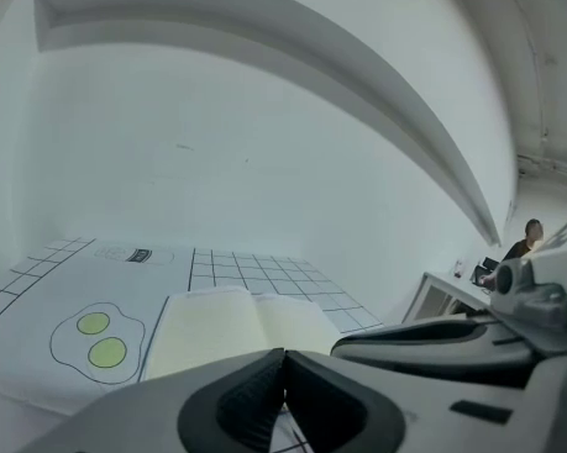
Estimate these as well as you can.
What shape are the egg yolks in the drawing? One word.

Round

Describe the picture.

A wide-angle view from a gripper shows an open book with blank pages on a white cloth printed with grid lines and fried eggs, with a white wall behind and a person in the background at right.

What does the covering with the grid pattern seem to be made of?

It seems to be made of fabric.

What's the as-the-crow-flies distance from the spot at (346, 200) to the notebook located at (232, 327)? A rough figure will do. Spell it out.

sixty-two centimetres

